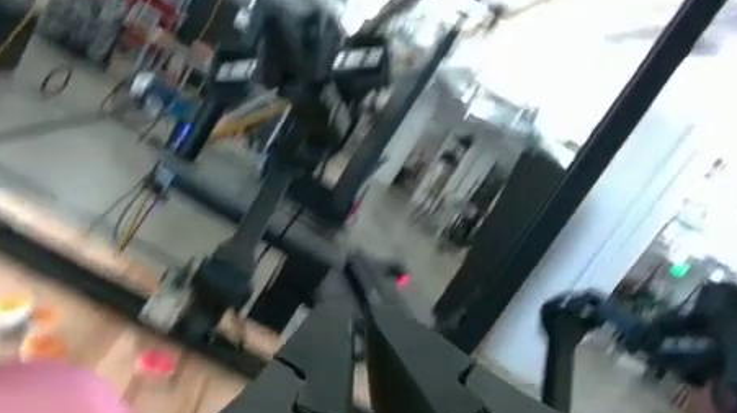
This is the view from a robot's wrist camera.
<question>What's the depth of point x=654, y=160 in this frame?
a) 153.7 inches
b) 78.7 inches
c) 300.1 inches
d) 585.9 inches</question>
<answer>a)</answer>
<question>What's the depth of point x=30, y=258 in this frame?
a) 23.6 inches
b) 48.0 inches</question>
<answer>a)</answer>
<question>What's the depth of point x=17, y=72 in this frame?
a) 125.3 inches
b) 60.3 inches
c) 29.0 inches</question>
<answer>a)</answer>
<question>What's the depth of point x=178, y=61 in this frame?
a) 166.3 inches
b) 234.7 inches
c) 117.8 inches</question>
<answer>a)</answer>
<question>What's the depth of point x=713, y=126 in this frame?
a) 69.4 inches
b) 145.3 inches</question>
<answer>b)</answer>
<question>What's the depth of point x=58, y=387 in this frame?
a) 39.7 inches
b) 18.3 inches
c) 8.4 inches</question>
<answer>b)</answer>
